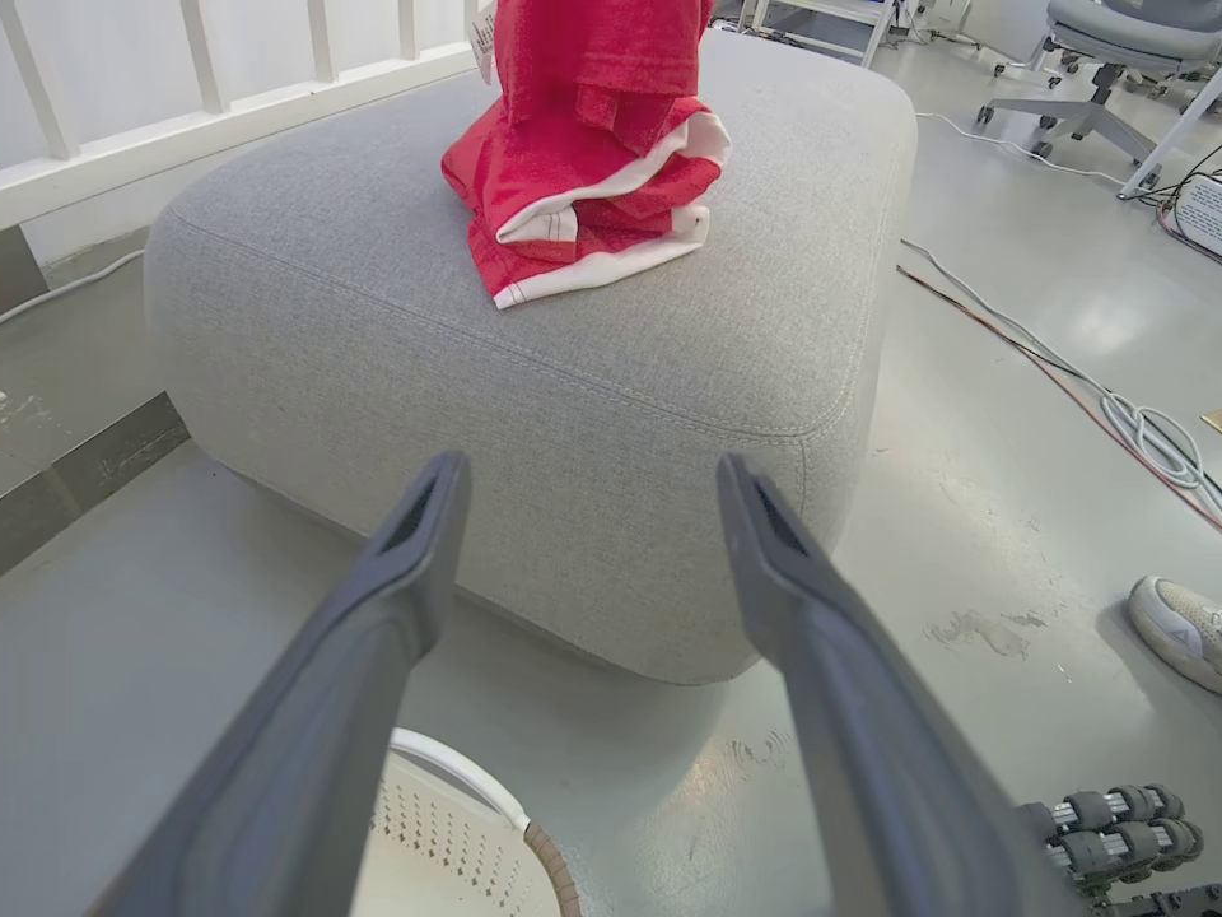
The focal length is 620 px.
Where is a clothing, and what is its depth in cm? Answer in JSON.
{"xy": [586, 167], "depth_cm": 36.2}
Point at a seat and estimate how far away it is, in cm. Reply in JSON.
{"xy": [546, 383], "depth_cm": 36.0}
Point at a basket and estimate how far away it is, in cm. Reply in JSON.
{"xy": [472, 828], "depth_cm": 37.8}
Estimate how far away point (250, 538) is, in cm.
61.4
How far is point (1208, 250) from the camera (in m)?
1.671
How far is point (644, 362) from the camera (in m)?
0.357
